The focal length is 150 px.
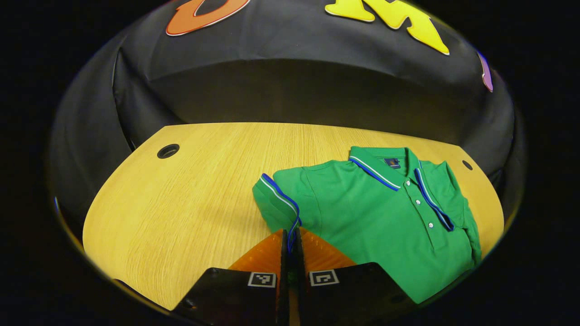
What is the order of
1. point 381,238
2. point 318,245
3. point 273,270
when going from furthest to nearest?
point 381,238 > point 318,245 > point 273,270

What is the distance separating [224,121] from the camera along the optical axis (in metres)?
0.335

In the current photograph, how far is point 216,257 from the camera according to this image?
129 mm

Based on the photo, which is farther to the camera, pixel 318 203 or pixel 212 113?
pixel 212 113

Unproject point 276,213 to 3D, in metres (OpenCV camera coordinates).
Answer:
(-0.015, 0.069, 0.174)

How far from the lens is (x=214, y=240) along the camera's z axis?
147 mm

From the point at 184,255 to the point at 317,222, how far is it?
193 millimetres

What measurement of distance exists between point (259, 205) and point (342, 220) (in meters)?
0.113

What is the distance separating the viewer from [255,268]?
6.9 cm

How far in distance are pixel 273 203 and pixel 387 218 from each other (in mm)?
168

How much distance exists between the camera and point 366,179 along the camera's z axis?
0.217 metres

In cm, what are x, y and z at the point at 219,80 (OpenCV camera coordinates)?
(-14.7, -20.6, 23.6)

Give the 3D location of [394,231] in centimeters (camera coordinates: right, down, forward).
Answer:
(15.4, 10.9, 14.5)

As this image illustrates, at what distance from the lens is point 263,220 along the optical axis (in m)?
0.175

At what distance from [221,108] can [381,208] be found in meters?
0.399

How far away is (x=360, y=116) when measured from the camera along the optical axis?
12.20 inches

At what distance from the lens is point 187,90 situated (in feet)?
0.802

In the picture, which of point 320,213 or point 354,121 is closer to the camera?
point 320,213

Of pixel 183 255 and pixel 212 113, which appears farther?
pixel 212 113

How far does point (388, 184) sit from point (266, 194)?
8.05 inches

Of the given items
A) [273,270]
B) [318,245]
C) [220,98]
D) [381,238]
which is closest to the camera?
[273,270]

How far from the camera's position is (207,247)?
0.138 meters

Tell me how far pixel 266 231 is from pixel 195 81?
0.367m
